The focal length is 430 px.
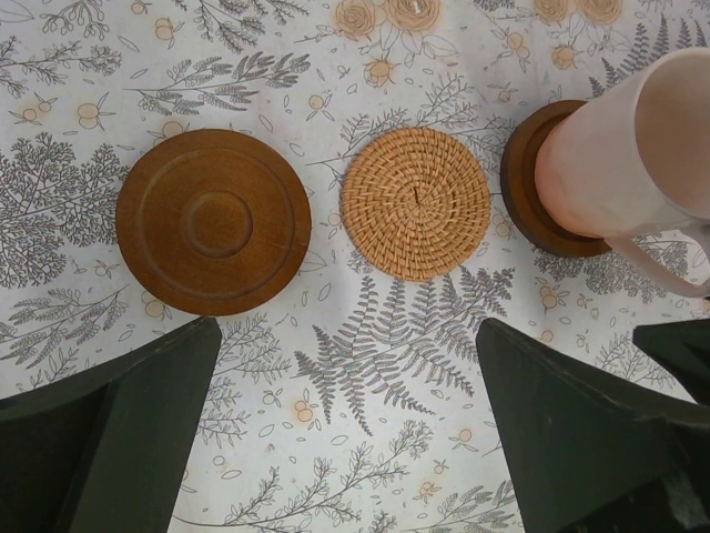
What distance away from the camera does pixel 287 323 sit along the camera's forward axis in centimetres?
26.3

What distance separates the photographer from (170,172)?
0.245 metres

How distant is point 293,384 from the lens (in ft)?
0.860

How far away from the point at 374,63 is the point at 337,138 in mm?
57

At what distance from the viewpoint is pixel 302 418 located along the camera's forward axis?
10.32 inches

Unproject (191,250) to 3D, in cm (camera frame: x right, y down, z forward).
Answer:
(-9.6, -1.3, 24.7)

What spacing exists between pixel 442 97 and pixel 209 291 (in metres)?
0.196

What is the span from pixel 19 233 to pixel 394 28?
26.0 centimetres

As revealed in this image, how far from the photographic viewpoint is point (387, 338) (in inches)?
10.80

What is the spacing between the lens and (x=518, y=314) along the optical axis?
292mm

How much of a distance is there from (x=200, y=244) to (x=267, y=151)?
0.067m

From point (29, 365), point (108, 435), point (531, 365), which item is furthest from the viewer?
point (29, 365)

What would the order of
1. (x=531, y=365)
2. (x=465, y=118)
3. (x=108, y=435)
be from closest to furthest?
1. (x=108, y=435)
2. (x=531, y=365)
3. (x=465, y=118)

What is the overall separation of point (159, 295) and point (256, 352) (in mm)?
64

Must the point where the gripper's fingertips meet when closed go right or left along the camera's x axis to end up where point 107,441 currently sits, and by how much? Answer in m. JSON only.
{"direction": "left", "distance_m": 0.045}

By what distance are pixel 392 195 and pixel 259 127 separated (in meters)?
0.093

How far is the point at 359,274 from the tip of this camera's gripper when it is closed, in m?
0.125

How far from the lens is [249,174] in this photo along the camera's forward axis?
0.254 m

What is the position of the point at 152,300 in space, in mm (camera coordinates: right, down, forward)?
(-119, 16, 249)

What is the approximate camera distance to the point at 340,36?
0.912 feet

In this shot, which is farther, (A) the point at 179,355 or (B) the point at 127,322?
(B) the point at 127,322

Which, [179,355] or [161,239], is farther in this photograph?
[161,239]

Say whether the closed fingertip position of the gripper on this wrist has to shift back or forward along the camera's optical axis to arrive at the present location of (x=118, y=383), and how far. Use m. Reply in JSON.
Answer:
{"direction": "back", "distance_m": 0.062}

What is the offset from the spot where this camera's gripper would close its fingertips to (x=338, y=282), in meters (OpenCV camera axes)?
(-0.008, -0.012, 0.121)

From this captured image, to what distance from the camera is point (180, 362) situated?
117 millimetres

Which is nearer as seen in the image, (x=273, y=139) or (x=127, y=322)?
(x=127, y=322)

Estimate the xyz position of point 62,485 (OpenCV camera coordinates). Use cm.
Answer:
(-4.9, 3.5, 7.0)
